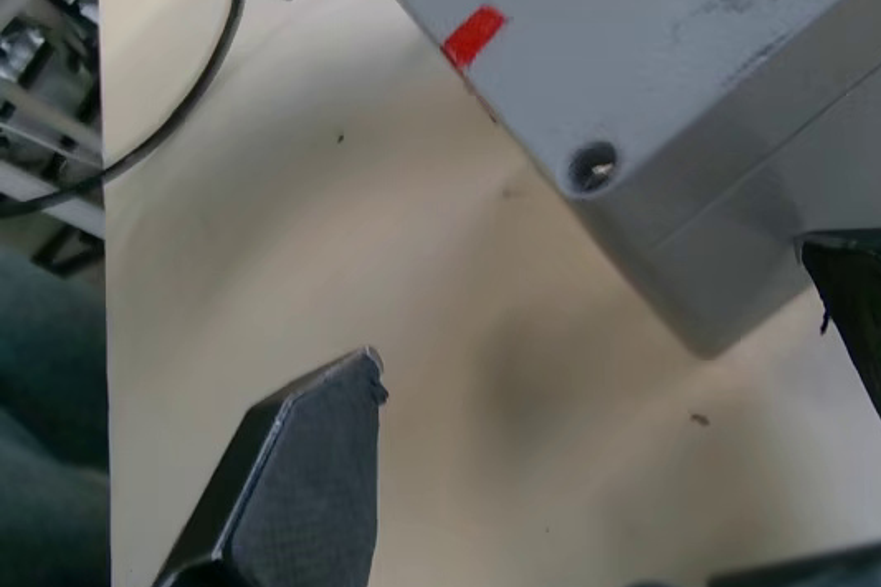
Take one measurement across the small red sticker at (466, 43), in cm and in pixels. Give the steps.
True size ≈ 1.2 cm
Opposite edges: (449, 61), (498, 12)
Size in the image = sqrt((498 - 449)^2 + (61 - 12)^2) = 69 px
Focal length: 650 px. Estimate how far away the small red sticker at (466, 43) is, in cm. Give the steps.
Distance = focal length * true size / size in the image = 650 * 1.2 / 69 = 11.3 cm
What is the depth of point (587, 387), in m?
0.145
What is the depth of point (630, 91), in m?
0.089
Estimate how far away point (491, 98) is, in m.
0.101
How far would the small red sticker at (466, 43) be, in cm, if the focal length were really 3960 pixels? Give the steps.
Distance = focal length * true size / size in the image = 3960 * 1.2 / 69 = 68.9 cm
